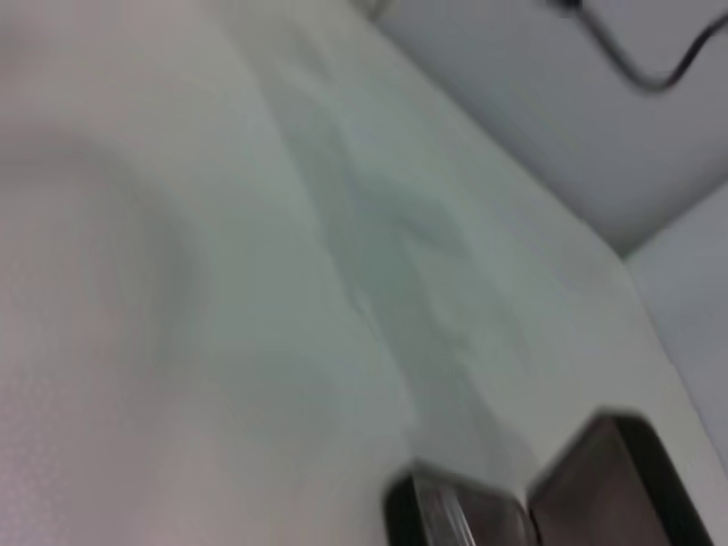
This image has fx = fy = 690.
Of the surface at <489, 125> and the surface at <71, 313>, the one farther from the camera is the surface at <489, 125>.
Of the surface at <569, 22> and the surface at <249, 473>, the one farther from the camera is the surface at <569, 22>.
Of the case at pixel <619, 477> and the surface at <336, 110>, the one farther from the camera is the surface at <336, 110>.
The surface at <480, 79> sits 620 millimeters from the camera.
The surface at <645, 324> has a depth from the camera of 648 millimeters.
